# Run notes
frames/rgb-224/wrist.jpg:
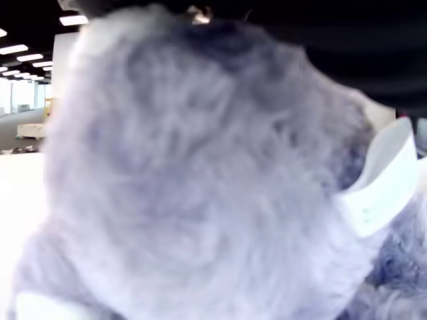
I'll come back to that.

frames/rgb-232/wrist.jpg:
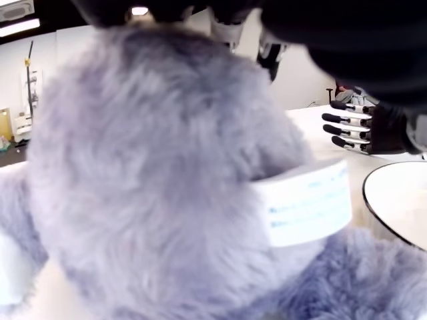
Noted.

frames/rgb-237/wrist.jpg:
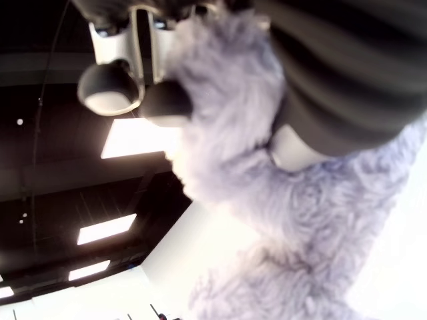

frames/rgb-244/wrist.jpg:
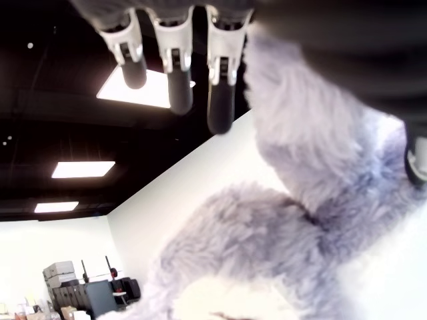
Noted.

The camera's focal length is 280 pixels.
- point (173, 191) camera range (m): 5.44
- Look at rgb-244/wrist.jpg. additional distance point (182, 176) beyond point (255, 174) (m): 1.04
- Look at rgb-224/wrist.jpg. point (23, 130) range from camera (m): 4.29
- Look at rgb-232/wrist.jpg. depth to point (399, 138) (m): 0.27
